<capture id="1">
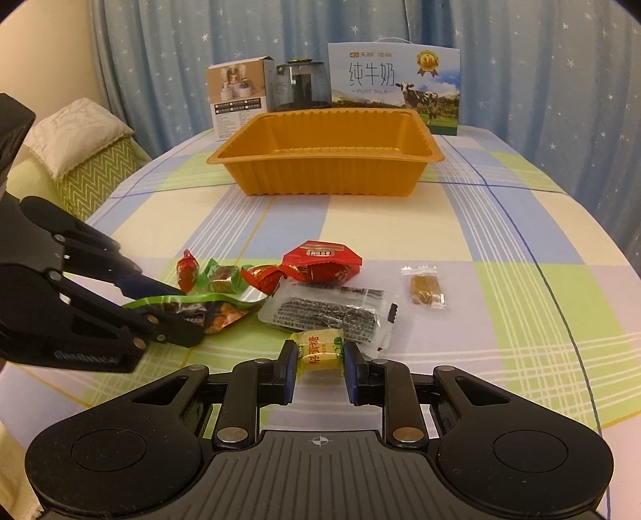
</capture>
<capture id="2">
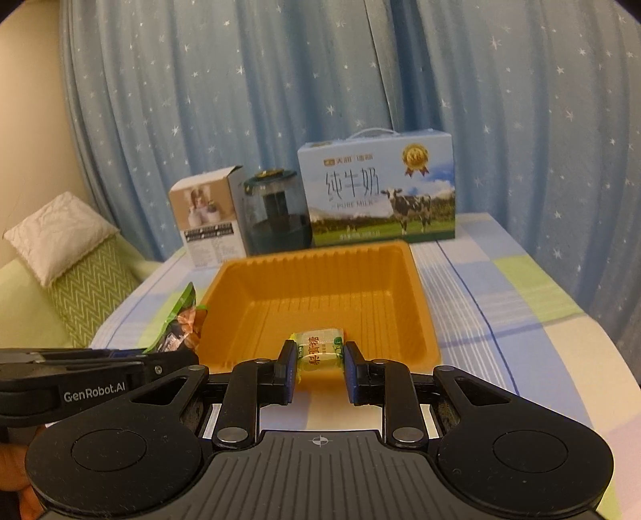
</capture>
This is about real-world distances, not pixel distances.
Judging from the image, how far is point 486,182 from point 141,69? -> Best guess: 122.8 centimetres.
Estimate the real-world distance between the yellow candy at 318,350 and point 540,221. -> ~77.6 centimetres
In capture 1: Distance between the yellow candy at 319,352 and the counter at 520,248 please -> Around 24.8 centimetres.
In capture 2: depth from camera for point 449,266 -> Somewhere near 46.5 centimetres.
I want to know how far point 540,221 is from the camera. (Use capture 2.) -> I'd say 62.0 centimetres.
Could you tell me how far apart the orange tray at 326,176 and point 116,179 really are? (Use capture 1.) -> roughly 111.4 centimetres
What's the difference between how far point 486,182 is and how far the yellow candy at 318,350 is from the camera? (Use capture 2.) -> Looks like 50.0 centimetres.
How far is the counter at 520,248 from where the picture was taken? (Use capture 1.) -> The depth is 25.9 centimetres.
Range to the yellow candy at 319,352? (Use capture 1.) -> I'd say 14.1 centimetres.
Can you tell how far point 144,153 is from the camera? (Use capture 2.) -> Close to 102.0 centimetres.
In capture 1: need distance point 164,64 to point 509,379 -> They're about 147.3 centimetres apart.
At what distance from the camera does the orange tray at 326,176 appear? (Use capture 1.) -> Around 33.4 centimetres.
